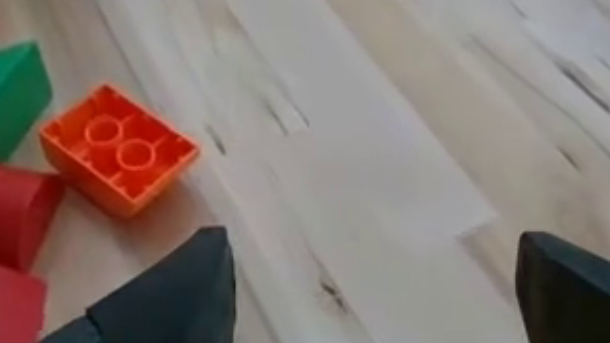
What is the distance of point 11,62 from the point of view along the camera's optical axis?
0.814 ft

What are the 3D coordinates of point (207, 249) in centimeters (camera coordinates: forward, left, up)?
(9.9, 1.4, -1.1)

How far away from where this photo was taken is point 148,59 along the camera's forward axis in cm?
29.5

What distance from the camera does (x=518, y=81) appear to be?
0.998 ft

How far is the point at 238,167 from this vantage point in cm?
26.4

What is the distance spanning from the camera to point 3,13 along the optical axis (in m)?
0.306

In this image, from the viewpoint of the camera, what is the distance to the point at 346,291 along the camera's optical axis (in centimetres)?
23.6

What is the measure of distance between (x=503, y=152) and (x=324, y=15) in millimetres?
106

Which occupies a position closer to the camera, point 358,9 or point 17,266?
point 17,266

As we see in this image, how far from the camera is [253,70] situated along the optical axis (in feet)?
0.970

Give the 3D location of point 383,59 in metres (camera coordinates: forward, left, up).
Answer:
(0.306, -0.035, 0.050)

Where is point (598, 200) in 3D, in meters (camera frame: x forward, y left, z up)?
(0.267, -0.115, -0.011)

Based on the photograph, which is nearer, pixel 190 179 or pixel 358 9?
pixel 190 179

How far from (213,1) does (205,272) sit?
25.2cm

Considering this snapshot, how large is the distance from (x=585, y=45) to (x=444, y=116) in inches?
3.57

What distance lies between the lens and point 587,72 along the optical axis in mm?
311

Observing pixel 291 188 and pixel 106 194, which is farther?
pixel 291 188

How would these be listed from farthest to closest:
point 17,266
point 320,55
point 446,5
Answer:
1. point 446,5
2. point 320,55
3. point 17,266

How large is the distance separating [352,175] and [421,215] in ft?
0.101

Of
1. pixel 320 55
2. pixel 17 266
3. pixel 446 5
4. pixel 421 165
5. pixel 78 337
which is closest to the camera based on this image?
pixel 78 337

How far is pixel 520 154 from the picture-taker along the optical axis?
0.278 m

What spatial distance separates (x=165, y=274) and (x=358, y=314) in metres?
0.151

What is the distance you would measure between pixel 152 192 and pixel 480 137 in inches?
5.32
